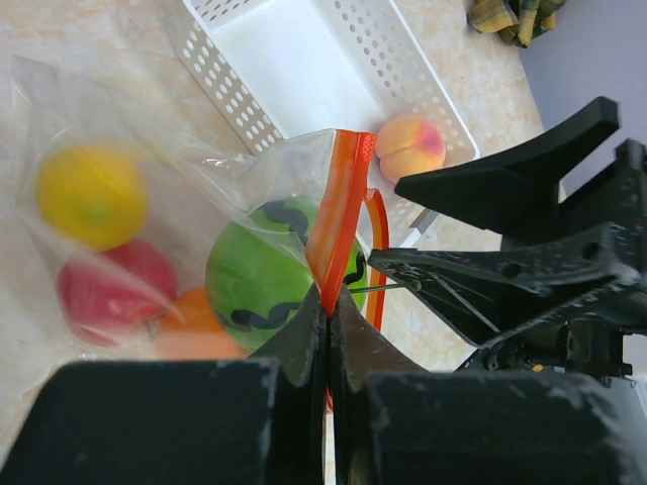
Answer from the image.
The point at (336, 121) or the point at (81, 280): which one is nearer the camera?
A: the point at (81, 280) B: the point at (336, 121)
A
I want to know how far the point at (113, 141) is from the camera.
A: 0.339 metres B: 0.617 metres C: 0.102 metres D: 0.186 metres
A
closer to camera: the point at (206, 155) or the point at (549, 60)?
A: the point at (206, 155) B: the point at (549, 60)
A
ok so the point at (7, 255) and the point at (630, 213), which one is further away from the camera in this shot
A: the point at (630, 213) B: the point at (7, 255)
B
